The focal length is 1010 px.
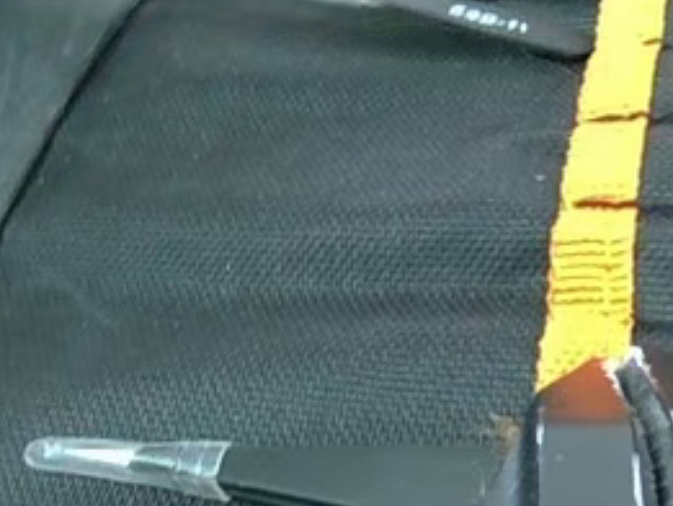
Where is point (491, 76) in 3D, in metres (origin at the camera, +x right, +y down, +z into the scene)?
(0.023, -0.026, 0.148)

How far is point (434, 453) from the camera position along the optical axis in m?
0.110

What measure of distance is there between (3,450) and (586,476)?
8.3 cm

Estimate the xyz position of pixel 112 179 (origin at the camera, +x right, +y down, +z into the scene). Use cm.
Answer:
(-3.2, -1.0, 15.6)

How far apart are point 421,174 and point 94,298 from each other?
46 millimetres

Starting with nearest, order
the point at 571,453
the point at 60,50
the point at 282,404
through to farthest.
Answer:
the point at 571,453
the point at 282,404
the point at 60,50

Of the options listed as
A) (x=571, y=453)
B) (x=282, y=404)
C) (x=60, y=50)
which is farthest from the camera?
(x=60, y=50)

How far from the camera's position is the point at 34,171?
0.535ft

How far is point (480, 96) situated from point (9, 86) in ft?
0.251

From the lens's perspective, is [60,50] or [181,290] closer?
[181,290]

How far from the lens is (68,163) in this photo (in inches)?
6.35

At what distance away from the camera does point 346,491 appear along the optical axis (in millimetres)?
109

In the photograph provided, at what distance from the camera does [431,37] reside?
0.517 ft

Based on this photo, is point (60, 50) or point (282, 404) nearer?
point (282, 404)

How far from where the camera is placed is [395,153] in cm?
14.2

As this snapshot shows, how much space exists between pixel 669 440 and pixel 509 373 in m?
0.041

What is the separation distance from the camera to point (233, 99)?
160 mm

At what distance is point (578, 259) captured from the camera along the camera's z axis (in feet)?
0.393

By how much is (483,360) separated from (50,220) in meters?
0.071

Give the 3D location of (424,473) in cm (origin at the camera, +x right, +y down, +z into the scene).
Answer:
(0.9, 2.4, 10.8)

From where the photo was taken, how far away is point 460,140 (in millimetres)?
140

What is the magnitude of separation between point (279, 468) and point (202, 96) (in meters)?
0.070
